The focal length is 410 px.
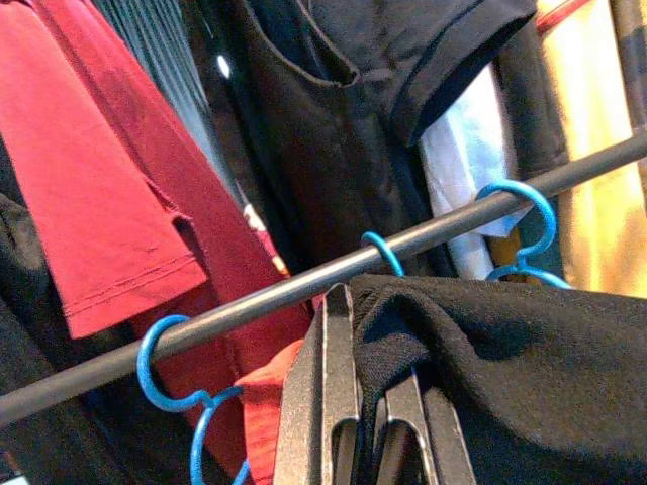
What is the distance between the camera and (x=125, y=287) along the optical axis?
0.259 meters

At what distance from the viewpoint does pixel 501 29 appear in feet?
0.902

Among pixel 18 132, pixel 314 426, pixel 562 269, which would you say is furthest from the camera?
pixel 562 269

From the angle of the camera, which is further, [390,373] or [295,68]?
[295,68]

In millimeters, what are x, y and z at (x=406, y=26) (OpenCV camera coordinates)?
(52, -142, 268)

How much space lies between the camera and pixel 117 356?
0.741 feet

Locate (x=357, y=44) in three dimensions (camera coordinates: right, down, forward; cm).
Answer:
(2.2, -14.3, 29.4)

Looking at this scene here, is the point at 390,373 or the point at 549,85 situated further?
the point at 549,85

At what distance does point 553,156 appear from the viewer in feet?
1.013

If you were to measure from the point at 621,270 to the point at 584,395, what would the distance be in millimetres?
336

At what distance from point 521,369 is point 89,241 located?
10.28 inches

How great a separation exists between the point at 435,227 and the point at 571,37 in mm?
183

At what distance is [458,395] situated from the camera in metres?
0.071

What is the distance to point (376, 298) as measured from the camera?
0.286 feet

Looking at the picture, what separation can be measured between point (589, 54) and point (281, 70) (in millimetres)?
236

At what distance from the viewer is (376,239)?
0.248 metres

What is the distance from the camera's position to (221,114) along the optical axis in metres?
0.459

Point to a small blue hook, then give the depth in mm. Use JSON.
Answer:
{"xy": [147, 375], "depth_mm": 210}
